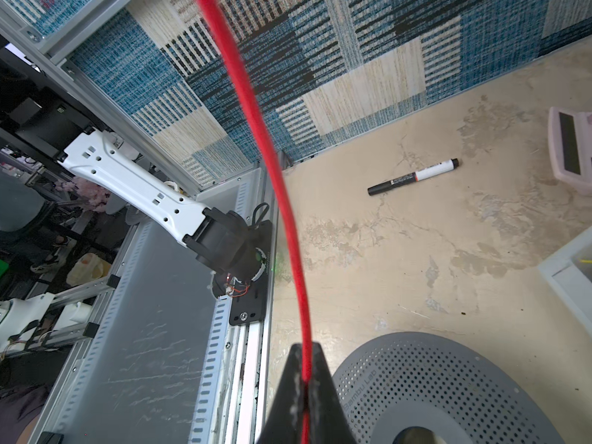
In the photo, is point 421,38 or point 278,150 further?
point 278,150

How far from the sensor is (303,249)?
0.46 meters

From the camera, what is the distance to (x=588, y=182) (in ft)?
0.89

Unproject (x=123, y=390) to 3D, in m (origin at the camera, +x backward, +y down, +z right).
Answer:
(-0.493, 0.301, -0.328)

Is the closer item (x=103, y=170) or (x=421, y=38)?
(x=103, y=170)

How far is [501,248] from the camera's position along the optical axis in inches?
12.02

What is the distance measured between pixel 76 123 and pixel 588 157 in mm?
647

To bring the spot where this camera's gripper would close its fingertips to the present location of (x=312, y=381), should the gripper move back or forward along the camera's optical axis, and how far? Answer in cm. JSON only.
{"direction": "back", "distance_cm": 2.0}

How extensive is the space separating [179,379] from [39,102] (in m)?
0.43

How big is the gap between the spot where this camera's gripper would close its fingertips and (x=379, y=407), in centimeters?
19.7

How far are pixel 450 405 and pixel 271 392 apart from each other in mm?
235

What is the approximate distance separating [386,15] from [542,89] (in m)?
0.29

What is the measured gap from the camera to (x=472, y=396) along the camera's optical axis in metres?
0.20

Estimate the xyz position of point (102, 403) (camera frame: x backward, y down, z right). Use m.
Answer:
(-0.502, 0.329, -0.373)

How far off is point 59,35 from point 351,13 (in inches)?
20.83

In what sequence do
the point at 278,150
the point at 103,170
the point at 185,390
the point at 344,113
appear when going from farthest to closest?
1. the point at 278,150
2. the point at 344,113
3. the point at 185,390
4. the point at 103,170

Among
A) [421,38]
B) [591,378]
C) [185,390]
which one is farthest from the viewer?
[421,38]

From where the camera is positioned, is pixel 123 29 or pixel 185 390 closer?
pixel 185 390

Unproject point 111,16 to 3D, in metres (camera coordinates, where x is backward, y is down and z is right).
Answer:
(-0.437, -0.331, -0.315)

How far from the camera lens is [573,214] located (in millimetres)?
286

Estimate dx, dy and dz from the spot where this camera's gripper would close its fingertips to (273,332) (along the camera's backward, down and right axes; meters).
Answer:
(-0.310, 0.116, -0.037)

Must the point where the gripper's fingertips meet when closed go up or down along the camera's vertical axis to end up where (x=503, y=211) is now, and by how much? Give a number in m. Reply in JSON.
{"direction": "up", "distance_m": 0.063}

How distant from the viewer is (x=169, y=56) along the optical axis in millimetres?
511

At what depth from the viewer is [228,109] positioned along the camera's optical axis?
593 millimetres

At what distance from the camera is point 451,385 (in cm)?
21.5

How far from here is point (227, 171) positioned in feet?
2.41

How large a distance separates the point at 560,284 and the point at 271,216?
451mm
